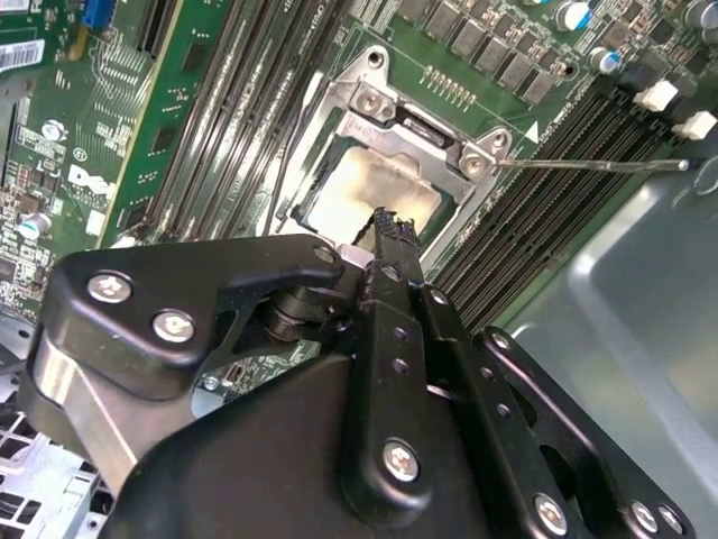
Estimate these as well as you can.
> Who's farther from the camera here, the surface at 393,416 or the surface at 26,145?
the surface at 26,145
> ok so the green circuit board near 125,101 and the surface at 286,273, which one is further away from the camera in this shot
the green circuit board near 125,101
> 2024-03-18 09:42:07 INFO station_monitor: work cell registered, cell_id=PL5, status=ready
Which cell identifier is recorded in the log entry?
PL5
> distance camera the point near 421,139
16.4 centimeters
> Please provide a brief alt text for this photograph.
Black gripper above a computer motherboard
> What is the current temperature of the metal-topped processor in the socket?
The temperature of the processor cannot be determined from the photograph.
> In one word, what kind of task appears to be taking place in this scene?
Disassembly
